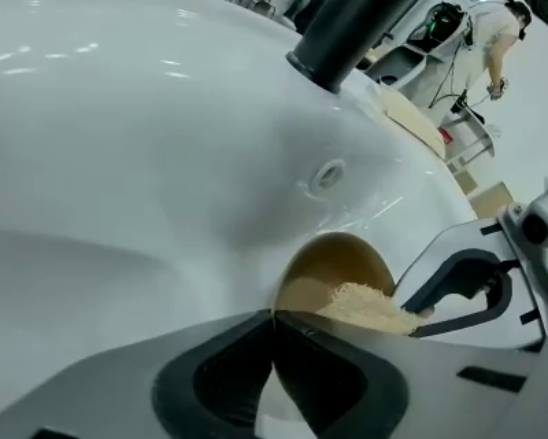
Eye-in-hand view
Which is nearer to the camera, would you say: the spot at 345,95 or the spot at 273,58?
The spot at 273,58.

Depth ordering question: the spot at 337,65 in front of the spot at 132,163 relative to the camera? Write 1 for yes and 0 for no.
0

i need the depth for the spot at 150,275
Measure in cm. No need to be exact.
About 10 centimetres.

